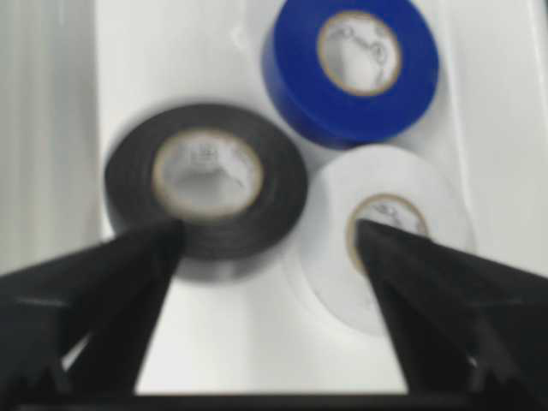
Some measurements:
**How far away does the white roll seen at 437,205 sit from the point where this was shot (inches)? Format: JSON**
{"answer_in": 9.1}

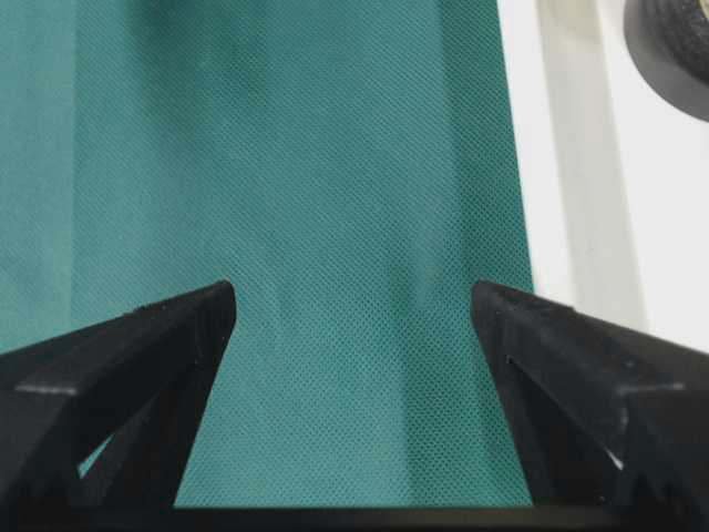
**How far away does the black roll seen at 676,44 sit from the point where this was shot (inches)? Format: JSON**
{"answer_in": 8.5}

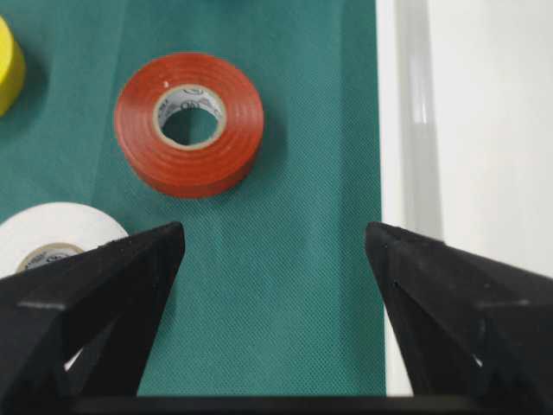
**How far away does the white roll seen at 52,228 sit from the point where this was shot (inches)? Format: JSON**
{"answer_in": 10.0}

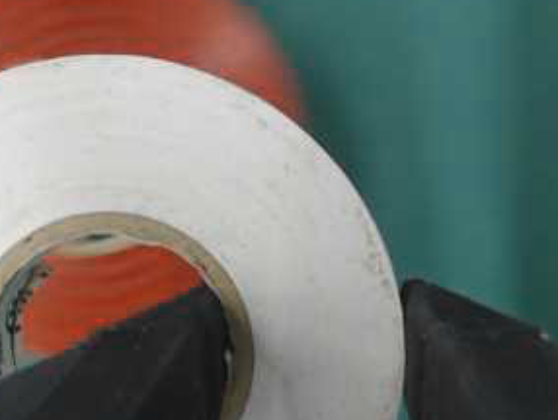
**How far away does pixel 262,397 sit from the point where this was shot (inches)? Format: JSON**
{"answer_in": 5.8}

